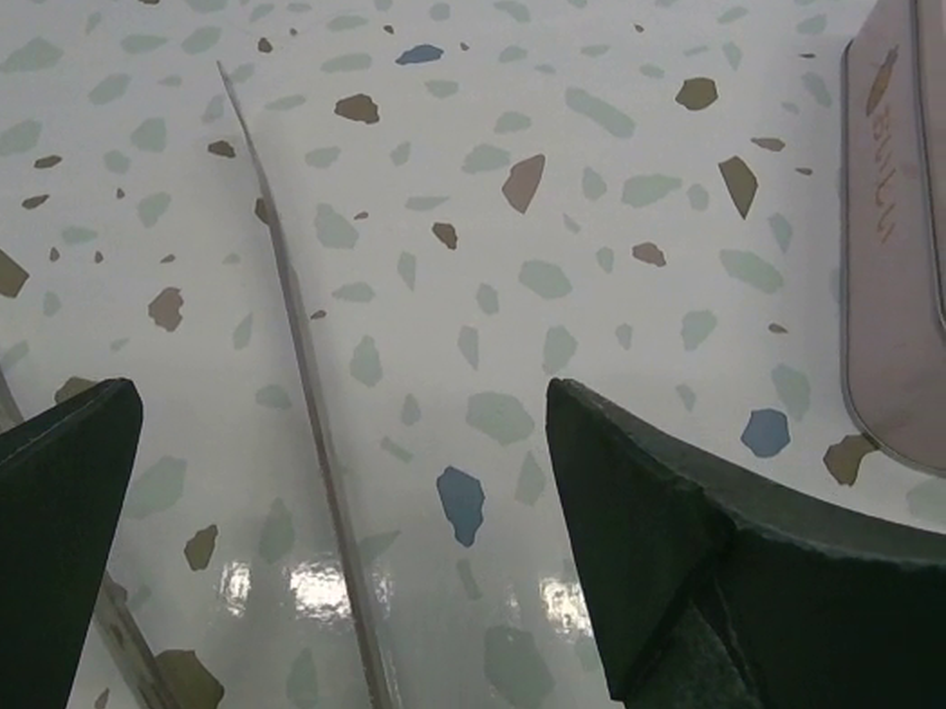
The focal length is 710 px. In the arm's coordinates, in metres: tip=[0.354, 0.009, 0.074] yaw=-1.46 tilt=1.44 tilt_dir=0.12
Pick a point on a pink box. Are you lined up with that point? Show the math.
Pink box: pixel (892, 105)
Going straight down, the gripper lands at: (375, 492)
Error right in the image ≈ 0.165 m
Error up in the image ≈ 0.101 m
Image right, in the arm's axes = (cos(yaw), sin(yaw)) = (cos(-1.46), sin(-1.46)) = (0.111, -0.994)
Image up, in the arm's axes = (-sin(yaw), cos(yaw)) = (0.994, 0.111)
Move = error right × image right + error up × image up = 0.165 × (0.111, -0.994) + 0.101 × (0.994, 0.111) = (0.119, -0.153) m
New position = tip + move = (0.354, 0.009) + (0.119, -0.153) = (0.473, -0.144) m
Distance to move = √(0.119² + (-0.153)²) = 0.194 m
Lined up (within 0.02 m)? 0.194 ≥ 0.02, so no
